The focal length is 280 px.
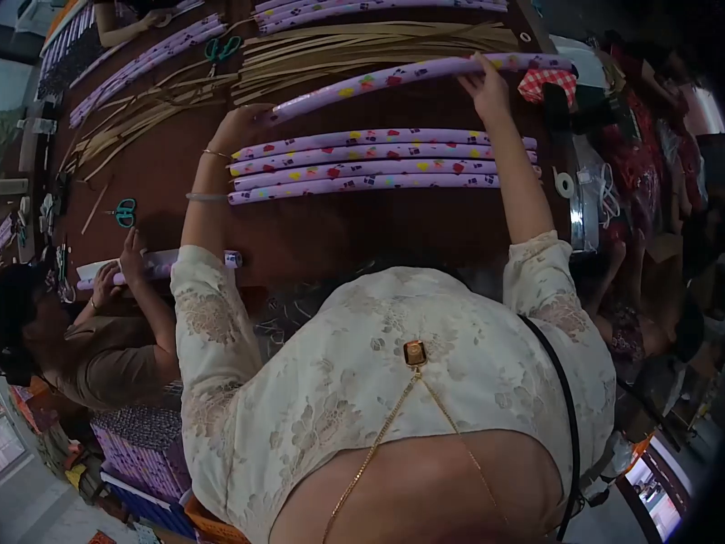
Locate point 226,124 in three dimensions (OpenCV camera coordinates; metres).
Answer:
(-0.205, -0.233, 0.352)

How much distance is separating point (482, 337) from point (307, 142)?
497mm

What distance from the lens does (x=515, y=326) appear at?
0.21m

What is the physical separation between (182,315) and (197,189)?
191 millimetres

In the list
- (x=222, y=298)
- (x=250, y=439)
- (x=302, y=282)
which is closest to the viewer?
(x=250, y=439)

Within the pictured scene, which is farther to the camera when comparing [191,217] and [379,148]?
[379,148]

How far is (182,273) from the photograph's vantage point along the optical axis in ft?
0.99

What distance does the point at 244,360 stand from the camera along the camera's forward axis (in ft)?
0.93

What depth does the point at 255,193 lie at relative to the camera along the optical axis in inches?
21.22

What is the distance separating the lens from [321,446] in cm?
16.2

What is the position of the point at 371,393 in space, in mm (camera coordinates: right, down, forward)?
(8, 92, 196)

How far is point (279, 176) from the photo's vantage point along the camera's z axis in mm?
537

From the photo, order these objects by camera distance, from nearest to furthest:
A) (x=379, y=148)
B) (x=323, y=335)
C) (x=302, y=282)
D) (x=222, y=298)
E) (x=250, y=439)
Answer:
(x=250, y=439)
(x=323, y=335)
(x=222, y=298)
(x=379, y=148)
(x=302, y=282)

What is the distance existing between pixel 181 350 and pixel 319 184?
0.41 metres

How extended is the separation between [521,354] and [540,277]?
0.474ft

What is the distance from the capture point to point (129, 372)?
16.26 inches

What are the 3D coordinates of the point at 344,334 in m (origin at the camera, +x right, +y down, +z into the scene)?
(-0.015, 0.056, 0.245)

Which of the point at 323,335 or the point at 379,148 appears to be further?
the point at 379,148

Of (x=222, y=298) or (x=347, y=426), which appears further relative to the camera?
(x=222, y=298)

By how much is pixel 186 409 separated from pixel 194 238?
0.782 feet

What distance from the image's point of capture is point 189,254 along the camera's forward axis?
312mm

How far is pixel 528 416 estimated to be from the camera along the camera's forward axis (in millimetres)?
154

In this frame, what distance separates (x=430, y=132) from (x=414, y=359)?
48.4 cm
